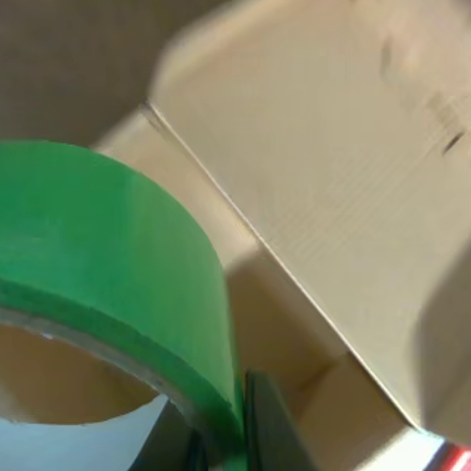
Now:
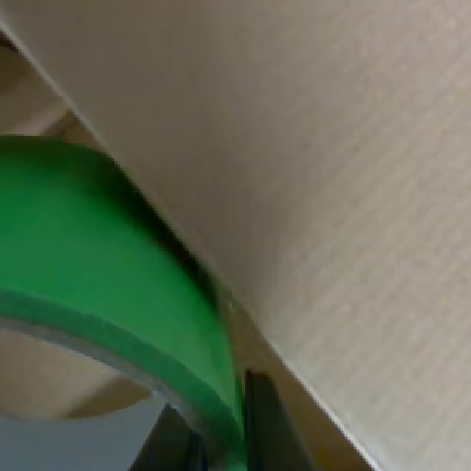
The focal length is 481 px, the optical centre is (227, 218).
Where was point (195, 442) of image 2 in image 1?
on the gripper
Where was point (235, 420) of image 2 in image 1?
on the gripper
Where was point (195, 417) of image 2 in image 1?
on the gripper
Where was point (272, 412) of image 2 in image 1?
on the gripper
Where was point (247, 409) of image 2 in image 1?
on the gripper
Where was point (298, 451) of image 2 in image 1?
on the gripper
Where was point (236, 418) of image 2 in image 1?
on the gripper
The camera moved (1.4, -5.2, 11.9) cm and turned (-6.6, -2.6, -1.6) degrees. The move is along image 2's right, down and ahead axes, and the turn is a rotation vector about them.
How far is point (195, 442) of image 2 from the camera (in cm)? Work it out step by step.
In image 1: it moves with the camera, so can't triangulate
Estimated depth ~ 6.6 cm
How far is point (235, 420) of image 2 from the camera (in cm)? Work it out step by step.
In image 1: it moves with the camera, so can't triangulate
Estimated depth ~ 7.4 cm
